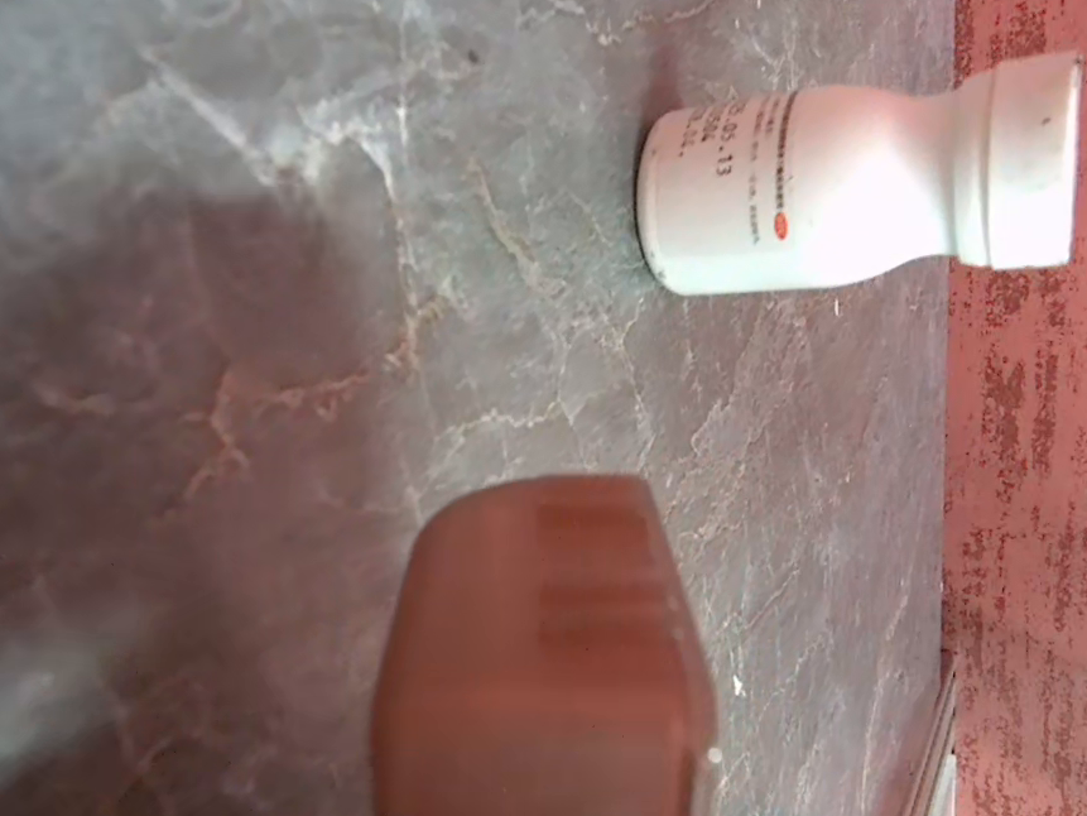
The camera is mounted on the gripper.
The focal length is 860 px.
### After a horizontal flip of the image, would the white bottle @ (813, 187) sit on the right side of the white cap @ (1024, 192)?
yes

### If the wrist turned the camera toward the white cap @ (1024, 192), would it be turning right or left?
right

